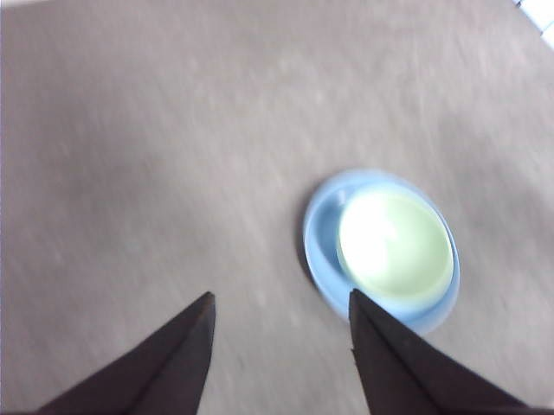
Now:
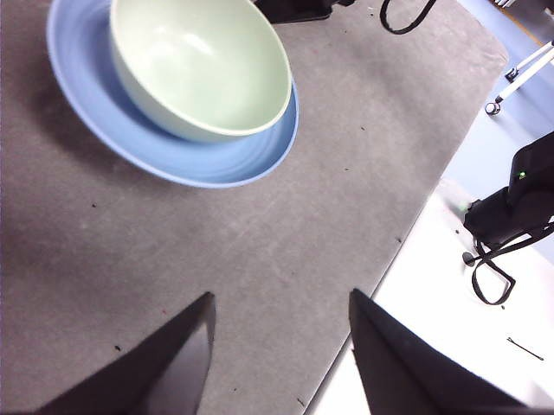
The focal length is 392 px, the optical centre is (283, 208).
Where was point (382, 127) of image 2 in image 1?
[525, 305]
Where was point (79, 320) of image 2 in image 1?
out of view
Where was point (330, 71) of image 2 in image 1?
[479, 233]
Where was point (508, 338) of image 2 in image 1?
out of view
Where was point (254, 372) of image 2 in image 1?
out of view
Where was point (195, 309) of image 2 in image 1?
on the gripper
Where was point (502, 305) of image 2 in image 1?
out of view
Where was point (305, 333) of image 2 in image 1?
out of view
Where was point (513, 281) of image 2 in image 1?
out of view
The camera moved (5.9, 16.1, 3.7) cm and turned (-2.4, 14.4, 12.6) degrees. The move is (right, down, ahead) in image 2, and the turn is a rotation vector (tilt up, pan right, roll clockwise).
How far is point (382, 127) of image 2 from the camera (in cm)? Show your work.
Match in image 1: (525, 305)
Lens distortion: small
Corrected for the turn = (525, 305) rotated by (2.4, -14.4, -12.6) degrees = (416, 240)
Disparity in y = 240 − 127 = 113 px
Pixels from centre = 240 − 208 = 32 px
Depth = (focal length × move down − pixels from centre × move ahead) / disparity = (392 × 16.1 − 32 × 3.7) / 113 = (6311.2 − 118.4) / 113 = 6192.8 / 113 = 54.8 cm
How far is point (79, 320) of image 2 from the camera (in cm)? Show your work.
Match in image 1: out of view, so can't triangulate
Depth ≈ 30.0 cm
